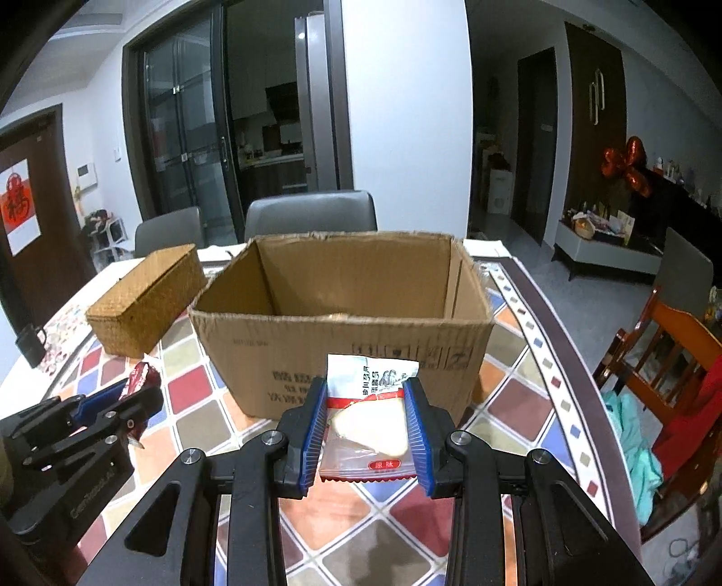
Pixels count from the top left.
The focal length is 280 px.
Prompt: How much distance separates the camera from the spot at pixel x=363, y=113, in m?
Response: 1.062 metres

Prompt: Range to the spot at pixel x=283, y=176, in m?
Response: 3.056 metres

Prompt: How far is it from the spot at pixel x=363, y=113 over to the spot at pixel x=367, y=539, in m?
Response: 1.419 metres

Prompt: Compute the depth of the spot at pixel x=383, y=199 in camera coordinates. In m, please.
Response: 1.318 metres

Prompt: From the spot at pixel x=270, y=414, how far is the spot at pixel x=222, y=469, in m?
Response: 0.217 metres

